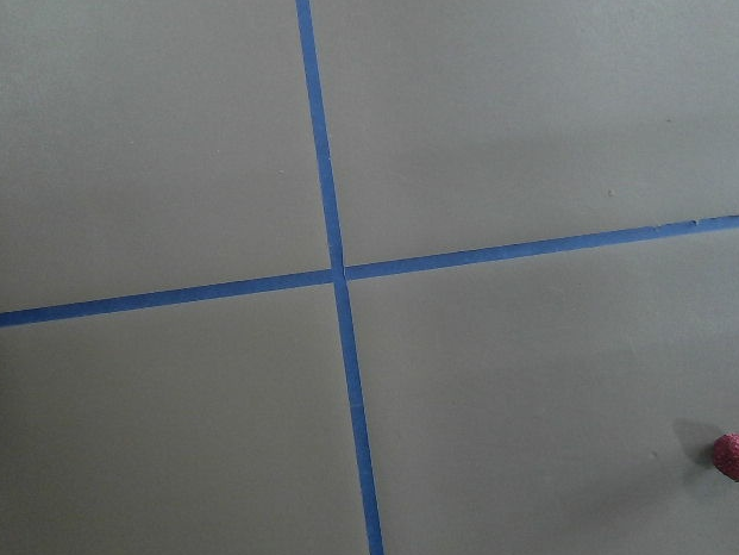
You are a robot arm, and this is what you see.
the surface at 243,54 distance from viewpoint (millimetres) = 399
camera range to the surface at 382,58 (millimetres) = 404
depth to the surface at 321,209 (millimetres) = 395
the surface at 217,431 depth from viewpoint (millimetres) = 382
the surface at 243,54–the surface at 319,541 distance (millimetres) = 348
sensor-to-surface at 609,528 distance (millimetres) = 390
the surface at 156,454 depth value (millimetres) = 380
